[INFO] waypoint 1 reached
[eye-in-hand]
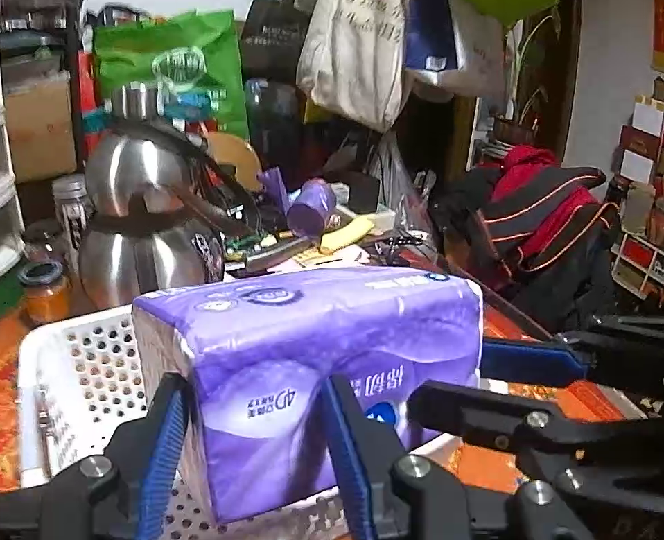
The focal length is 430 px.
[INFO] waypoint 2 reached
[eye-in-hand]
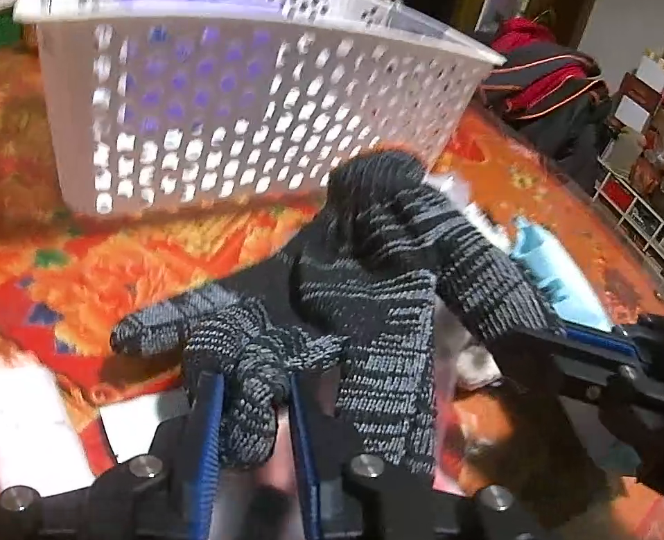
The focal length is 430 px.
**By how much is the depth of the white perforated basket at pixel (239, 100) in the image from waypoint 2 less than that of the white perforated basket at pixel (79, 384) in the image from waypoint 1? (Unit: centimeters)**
11.3 cm

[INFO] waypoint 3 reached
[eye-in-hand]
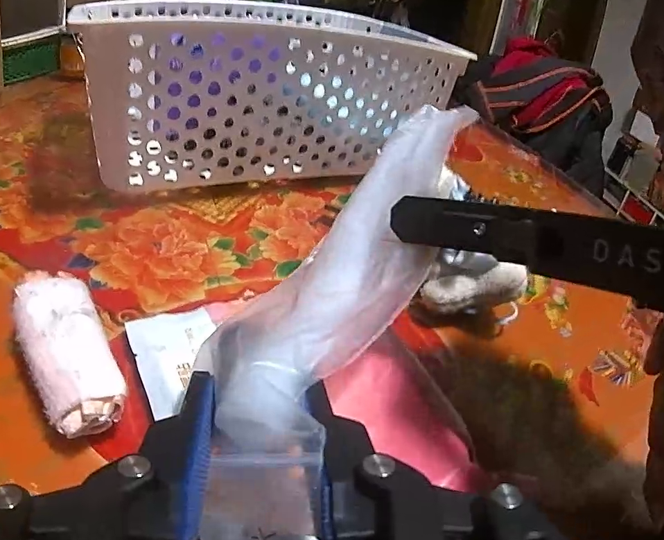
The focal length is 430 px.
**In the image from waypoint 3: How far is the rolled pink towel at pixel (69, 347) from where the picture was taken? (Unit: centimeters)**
13.3 cm

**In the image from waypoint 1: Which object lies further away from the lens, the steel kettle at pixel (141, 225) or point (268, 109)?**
point (268, 109)

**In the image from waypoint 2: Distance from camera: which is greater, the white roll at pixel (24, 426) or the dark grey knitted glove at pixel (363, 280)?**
the dark grey knitted glove

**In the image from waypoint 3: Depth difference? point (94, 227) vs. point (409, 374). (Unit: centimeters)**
5.3 cm

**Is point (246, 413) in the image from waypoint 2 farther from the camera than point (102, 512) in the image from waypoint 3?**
yes

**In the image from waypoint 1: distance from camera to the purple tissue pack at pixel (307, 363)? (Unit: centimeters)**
11.6 cm

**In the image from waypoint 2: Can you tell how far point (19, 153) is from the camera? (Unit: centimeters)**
24.1 cm

